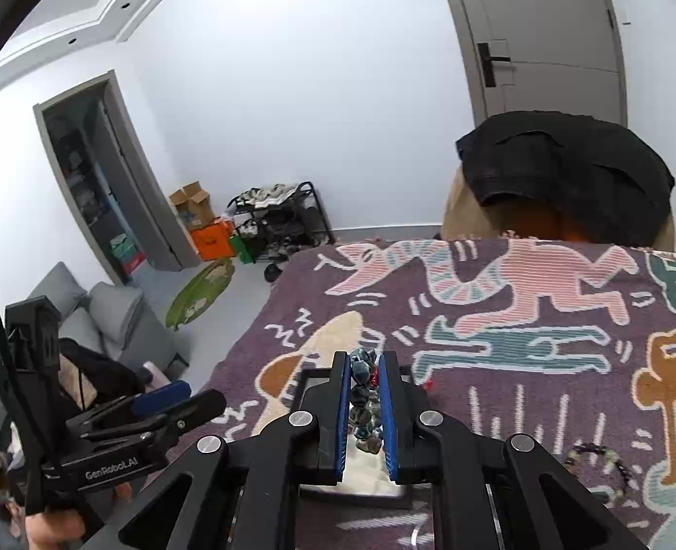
What's the depth to the spot at pixel (444, 48)? Use inches.
=> 42.4
Which object has the greater depth, the spot at pixel (137, 352) or the spot at pixel (311, 515)?
=> spot at pixel (137, 352)
Guess how far the spot at pixel (188, 420) is from the lens. Use inches.
=> 5.9
does the spot at pixel (597, 428) exceed 3.7 inches in distance from the camera
Reply YES or NO.
=> YES.
How far is the spot at pixel (544, 364) from where the picture was taken? Use inches.
=> 9.5
How far is the spot at pixel (140, 103) from where the picture was taken? Use inches.
=> 71.6
